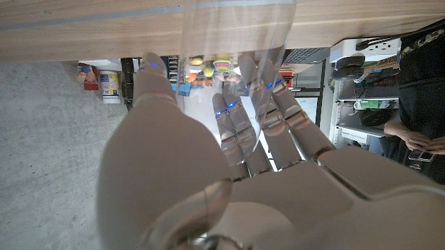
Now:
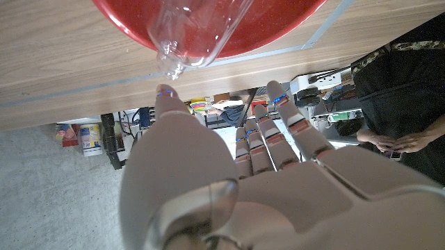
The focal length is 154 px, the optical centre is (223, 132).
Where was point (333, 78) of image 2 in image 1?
[388, 47]
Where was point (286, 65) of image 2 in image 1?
[335, 19]
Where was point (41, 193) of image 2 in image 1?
[66, 129]
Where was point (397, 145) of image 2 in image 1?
[431, 145]
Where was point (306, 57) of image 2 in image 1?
[365, 10]
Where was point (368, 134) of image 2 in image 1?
[398, 128]
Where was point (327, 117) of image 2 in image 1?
[353, 102]
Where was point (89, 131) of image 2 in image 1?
[108, 78]
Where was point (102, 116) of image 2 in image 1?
[122, 60]
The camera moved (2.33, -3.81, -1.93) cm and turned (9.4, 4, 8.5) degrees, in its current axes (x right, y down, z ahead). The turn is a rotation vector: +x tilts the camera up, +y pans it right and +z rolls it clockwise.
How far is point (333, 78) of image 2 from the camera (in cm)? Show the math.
In image 1: (388, 47)
Lens distortion: small, but non-square pixels can throw off triangulation
Depth ≈ 50.4 cm
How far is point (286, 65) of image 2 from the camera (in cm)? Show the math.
In image 1: (335, 19)
Lens distortion: small, but non-square pixels can throw off triangulation
Depth ≈ 40.5 cm
